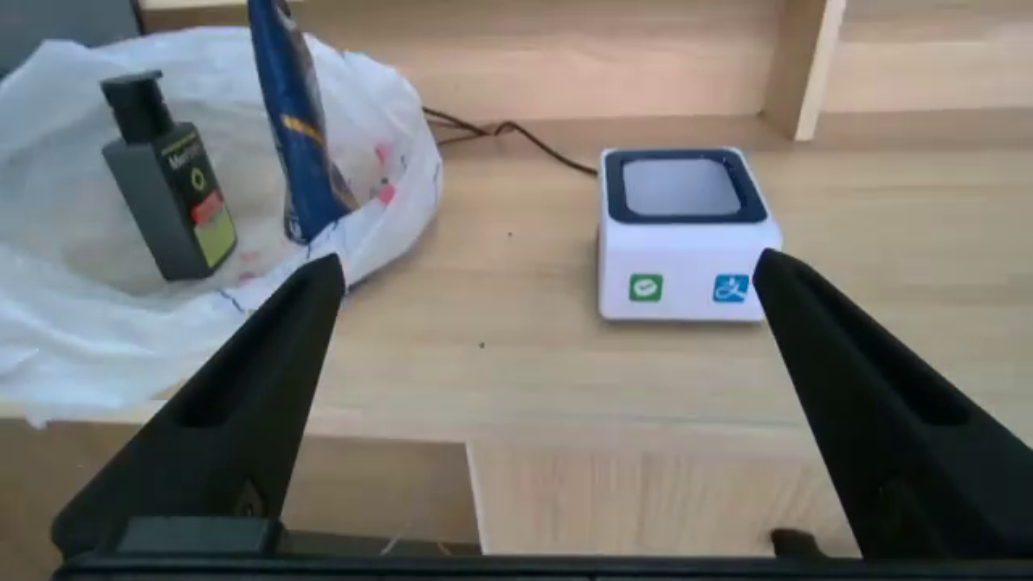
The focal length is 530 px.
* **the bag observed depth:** 304 mm
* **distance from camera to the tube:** 312 mm
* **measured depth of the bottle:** 351 mm
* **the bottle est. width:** 61 mm
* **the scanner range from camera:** 291 mm
